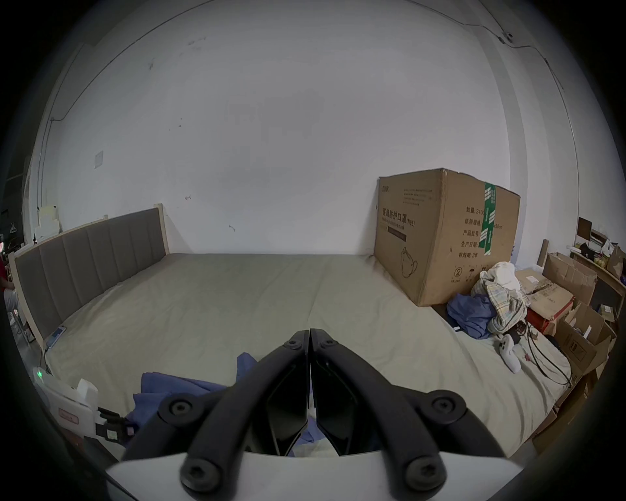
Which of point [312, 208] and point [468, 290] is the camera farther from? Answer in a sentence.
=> Point [312, 208] is the more distant one.
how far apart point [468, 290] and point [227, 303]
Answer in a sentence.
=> That's roughly 95.1 cm.
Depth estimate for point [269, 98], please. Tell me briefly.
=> 87.6 cm from the camera.
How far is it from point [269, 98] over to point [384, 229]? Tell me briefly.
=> Around 106.8 cm.
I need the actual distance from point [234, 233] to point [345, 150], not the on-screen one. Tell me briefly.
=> approx 87.4 cm
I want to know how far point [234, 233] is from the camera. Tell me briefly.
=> Close to 114.1 cm.
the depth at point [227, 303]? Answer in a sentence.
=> Its depth is about 61.3 cm.
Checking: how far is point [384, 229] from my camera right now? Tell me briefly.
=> 99.5 cm.
